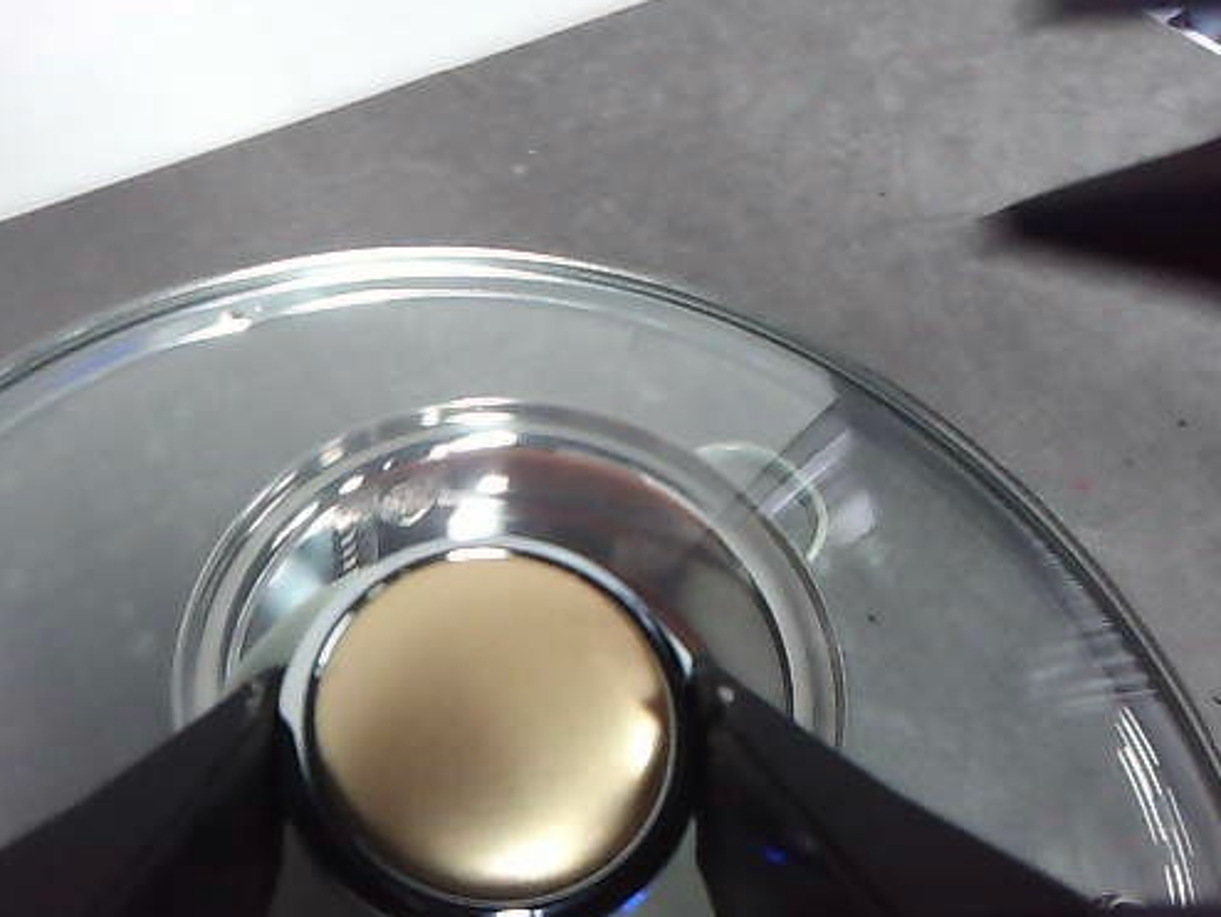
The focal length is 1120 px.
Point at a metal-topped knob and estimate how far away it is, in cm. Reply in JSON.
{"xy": [495, 703], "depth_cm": 11.1}
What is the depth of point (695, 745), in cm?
12.1
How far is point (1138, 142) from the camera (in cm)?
85.6
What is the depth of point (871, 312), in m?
0.727
